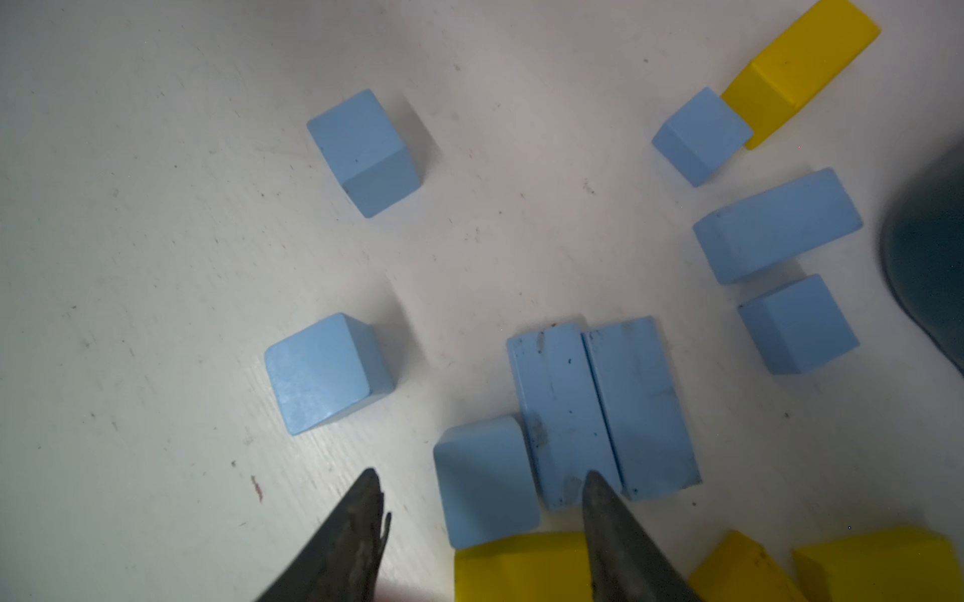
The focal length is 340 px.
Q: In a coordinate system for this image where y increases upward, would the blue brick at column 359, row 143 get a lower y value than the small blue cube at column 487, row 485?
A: no
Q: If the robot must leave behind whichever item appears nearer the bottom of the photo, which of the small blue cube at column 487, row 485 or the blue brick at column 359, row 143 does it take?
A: the blue brick
